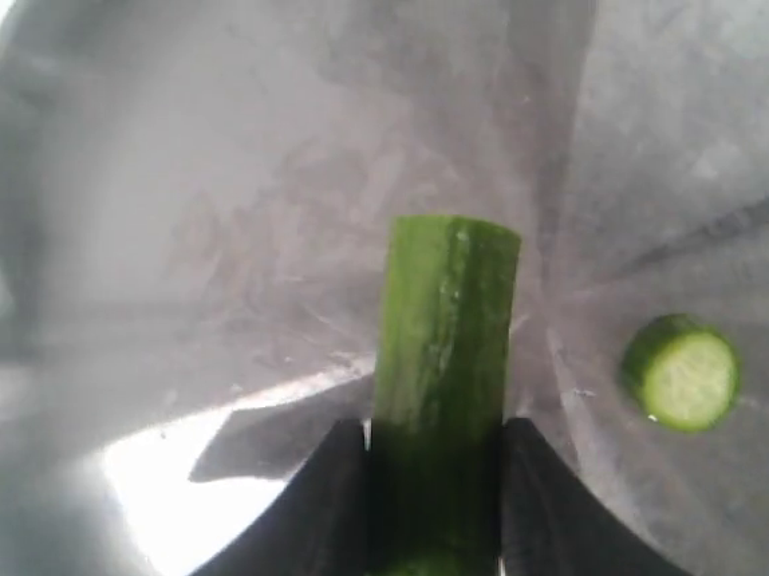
(1) Which is closest to the gripper fingers — the plate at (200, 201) or the vegetable?
Solution: vegetable
